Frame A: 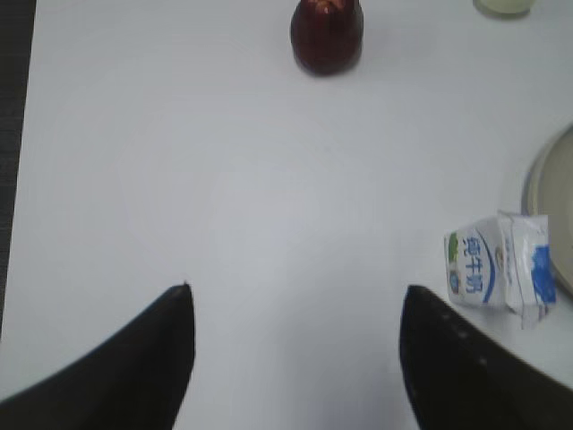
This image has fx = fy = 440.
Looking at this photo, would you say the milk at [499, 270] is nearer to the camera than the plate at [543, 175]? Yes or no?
yes
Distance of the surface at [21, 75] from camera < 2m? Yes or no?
yes
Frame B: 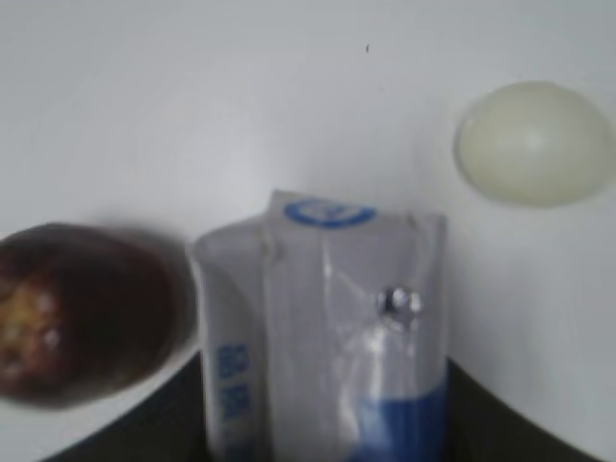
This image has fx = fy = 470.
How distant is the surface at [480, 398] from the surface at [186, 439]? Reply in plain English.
A straight line from the surface at [186, 439] to the surface at [480, 398] would be 0.047m long.
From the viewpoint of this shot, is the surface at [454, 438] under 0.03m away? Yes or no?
no
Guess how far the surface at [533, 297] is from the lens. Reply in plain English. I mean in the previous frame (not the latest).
The surface at [533, 297] lies at roughly 0.250m from the camera.
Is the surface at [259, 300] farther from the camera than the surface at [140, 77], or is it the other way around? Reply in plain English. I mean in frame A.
From the camera's viewpoint, the farther of the surface at [259, 300] and the surface at [140, 77] is the surface at [140, 77].
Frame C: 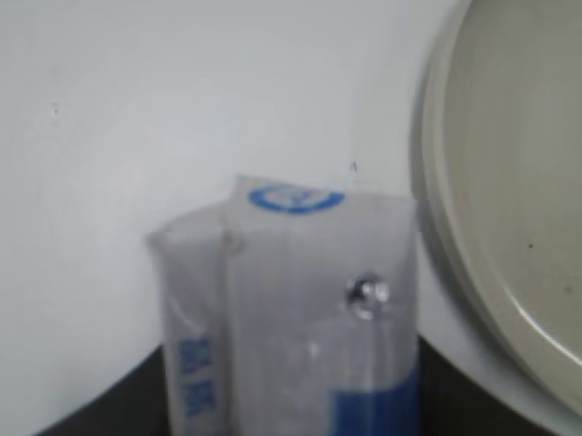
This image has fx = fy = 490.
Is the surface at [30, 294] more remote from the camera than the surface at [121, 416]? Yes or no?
yes
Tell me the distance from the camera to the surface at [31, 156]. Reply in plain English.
The surface at [31, 156] lies at roughly 0.133m from the camera.
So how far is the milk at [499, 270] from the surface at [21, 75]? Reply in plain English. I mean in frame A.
Straight-line distance, the milk at [499, 270] to the surface at [21, 75]: 1.360m.
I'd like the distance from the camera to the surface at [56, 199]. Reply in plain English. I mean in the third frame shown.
From the lens, the surface at [56, 199] is about 0.133m away.
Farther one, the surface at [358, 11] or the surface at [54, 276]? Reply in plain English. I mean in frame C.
From the camera's viewpoint, the farther of the surface at [358, 11] and the surface at [54, 276] is the surface at [358, 11].
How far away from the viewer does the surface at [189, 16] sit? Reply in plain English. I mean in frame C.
The surface at [189, 16] is at a depth of 0.144m.
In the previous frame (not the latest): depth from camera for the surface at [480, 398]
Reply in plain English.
The distance between the lens and the surface at [480, 398] is 0.079m.
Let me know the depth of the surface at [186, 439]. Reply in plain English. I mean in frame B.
From where the picture was taken, the surface at [186, 439] is about 0.066m away.
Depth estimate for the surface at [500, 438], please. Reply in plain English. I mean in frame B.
The surface at [500, 438] has a depth from the camera of 0.066m.
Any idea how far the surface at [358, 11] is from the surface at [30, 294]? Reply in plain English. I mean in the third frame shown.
distance from the surface at [358, 11] to the surface at [30, 294] is roughly 0.124m
